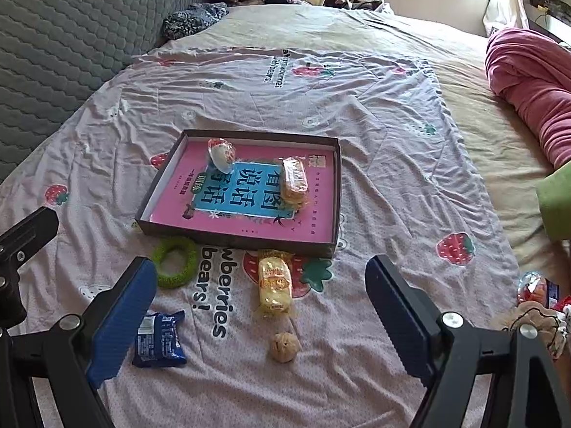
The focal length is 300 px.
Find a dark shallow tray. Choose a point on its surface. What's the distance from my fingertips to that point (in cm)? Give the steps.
Where the fingertips would meet: pixel (265, 260), depth: about 12.9 cm
Dark shallow tray: pixel (239, 233), depth: about 44.1 cm
Forward = object depth - fingertip depth = 44.1 - 12.9 = 31.2 cm
Right of the fingertips: about -3.7 cm
Down from the fingertips: about 4.6 cm
Straight-line distance = sqrt(forward^2 + right^2 + down^2) = sqrt(31.2^2 + (-3.7)^2 + 4.6^2) = 31.8 cm
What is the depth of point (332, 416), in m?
0.242
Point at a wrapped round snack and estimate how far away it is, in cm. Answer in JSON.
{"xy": [220, 153], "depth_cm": 50.4}
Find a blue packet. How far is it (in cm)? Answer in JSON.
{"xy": [159, 338], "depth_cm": 30.4}
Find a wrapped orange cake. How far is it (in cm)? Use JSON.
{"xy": [294, 180], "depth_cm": 47.2}
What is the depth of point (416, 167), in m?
0.502
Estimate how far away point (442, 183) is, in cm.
48.0
